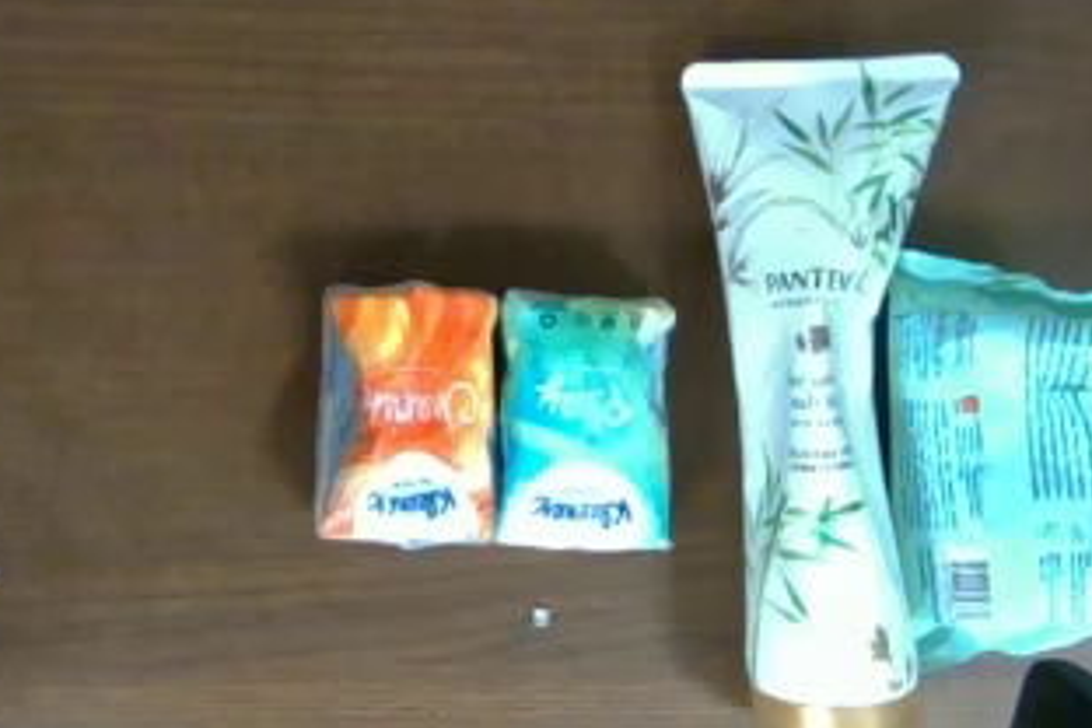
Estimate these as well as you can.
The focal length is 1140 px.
<question>To carry the orange packet at column 407, row 397 over to the Pantene tube, should the arm head toward the right side of the frame?</question>
<answer>Yes</answer>
<question>Which side of the orange packet at column 407, row 397 would I tap, left or right as seen in the image, to move it closer to the Pantene tube?</question>
<answer>Left</answer>
<question>If paint floods the photo upward from the bottom, does the Pantene tube stay clear of it longer than the teal packet at column 586, row 344?</question>
<answer>Yes</answer>
